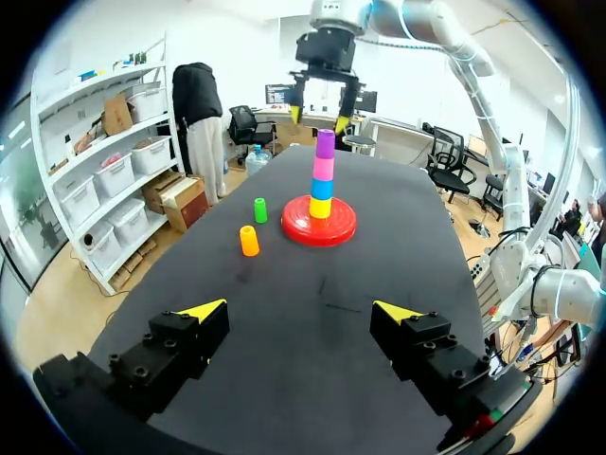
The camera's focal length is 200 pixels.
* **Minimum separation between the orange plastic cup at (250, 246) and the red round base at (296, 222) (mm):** 70 millimetres
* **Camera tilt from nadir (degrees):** 52°
